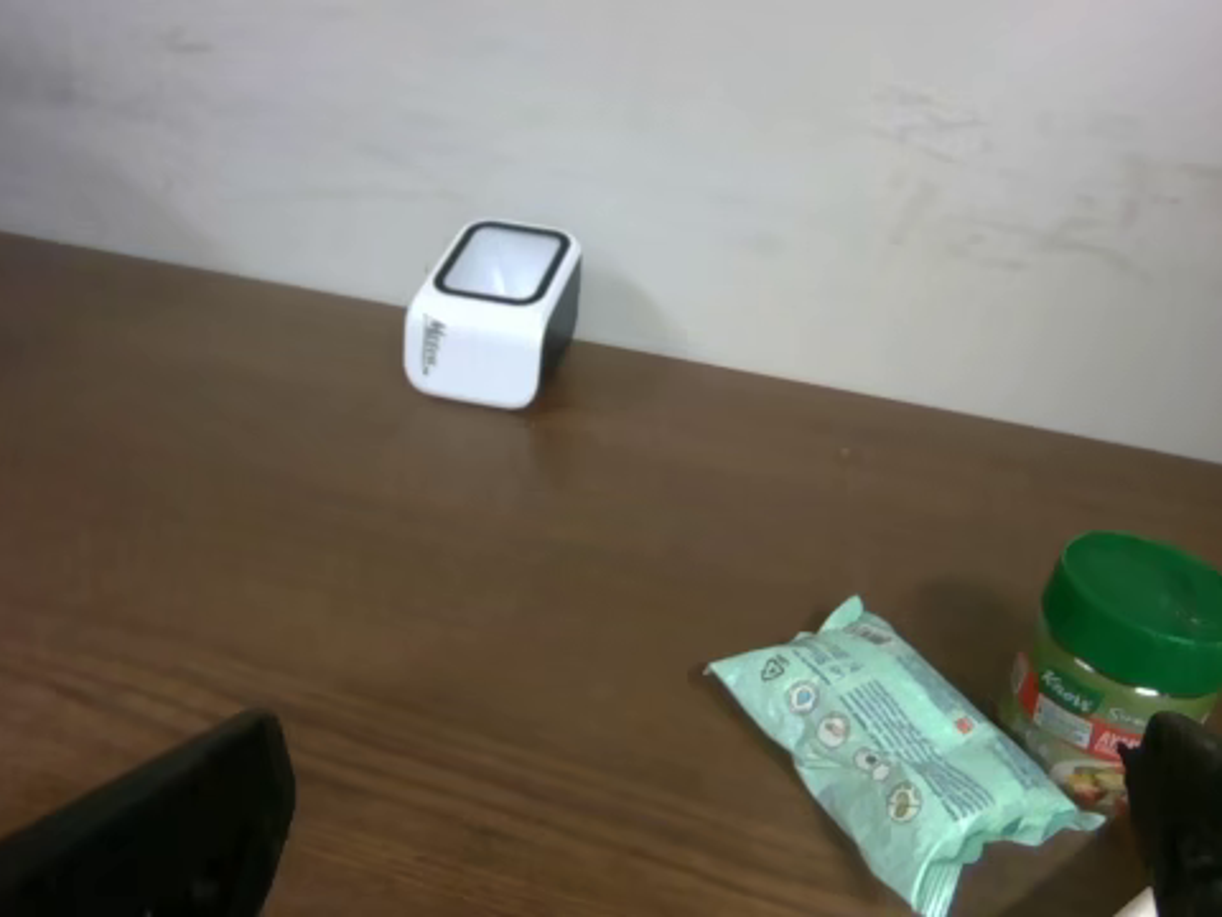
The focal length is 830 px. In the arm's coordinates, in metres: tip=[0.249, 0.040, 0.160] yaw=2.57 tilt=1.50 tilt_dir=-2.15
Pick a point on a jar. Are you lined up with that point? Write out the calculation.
Jar: pixel (1136, 668)
Spot straight below the gripper: below the picture
Gap right in the picture ~ 0.156 m
Gap up in the picture ~ 0.140 m
Picture right, in the arm's axes = (cos(yaw), sin(yaw)) = (cos(2.57), sin(2.57)) = (-0.841, 0.541)
Picture up, in the arm's axes = (-sin(yaw), cos(yaw)) = (-0.541, -0.841)
Move = gap right * picture right + gap up * picture up = 0.156 * (-0.841, 0.541) + 0.140 * (-0.541, -0.841) = (-0.207, -0.033) m
New position = tip + move = (0.249, 0.040) + (-0.207, -0.033) = (0.042, 0.007) m
Distance to move = sqrt((-0.207)**2 + (-0.033)**2) = 0.210 m
Lined up (within 0.02 m)? 0.210 >= 0.02, so no
